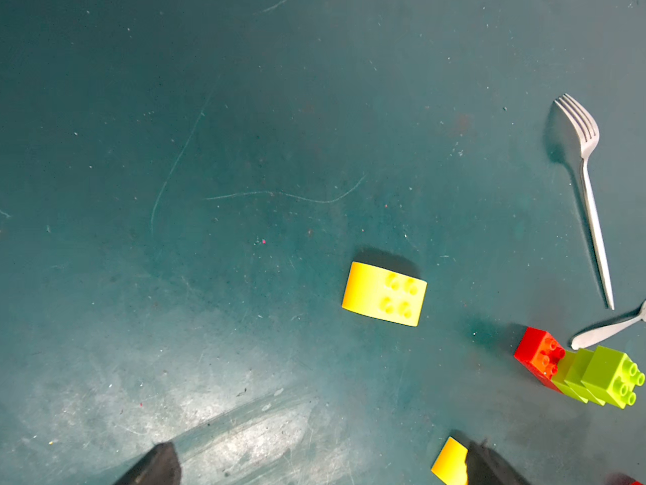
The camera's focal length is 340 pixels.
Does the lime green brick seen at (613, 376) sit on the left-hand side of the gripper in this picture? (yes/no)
no

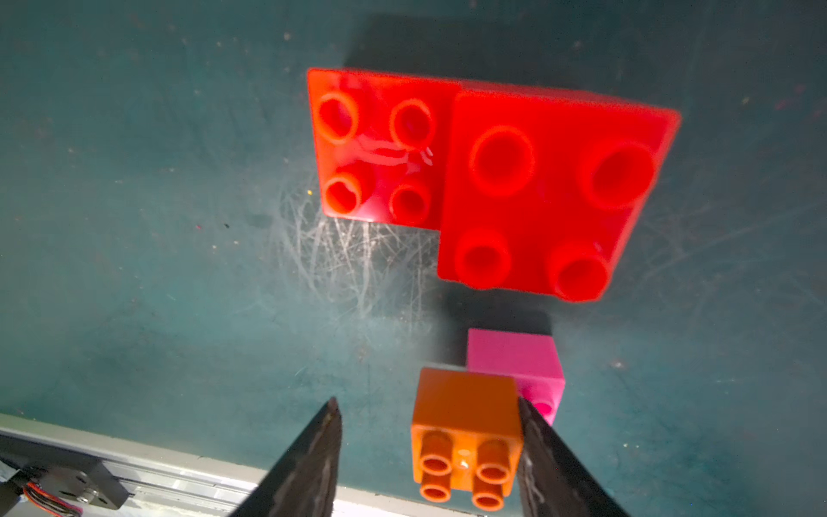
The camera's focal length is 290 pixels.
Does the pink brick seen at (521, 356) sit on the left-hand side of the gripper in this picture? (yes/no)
no

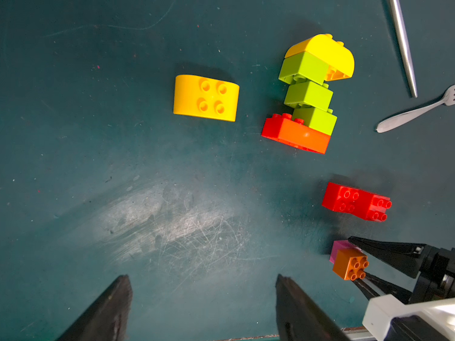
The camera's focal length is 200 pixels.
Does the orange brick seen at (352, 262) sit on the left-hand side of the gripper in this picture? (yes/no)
no

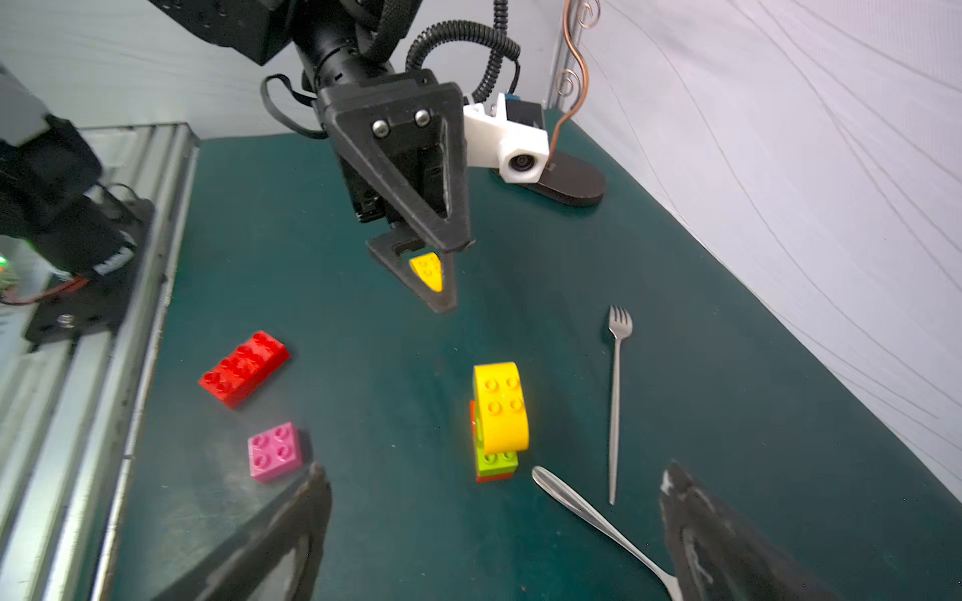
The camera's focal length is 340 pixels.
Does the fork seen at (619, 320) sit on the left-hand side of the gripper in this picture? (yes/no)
no

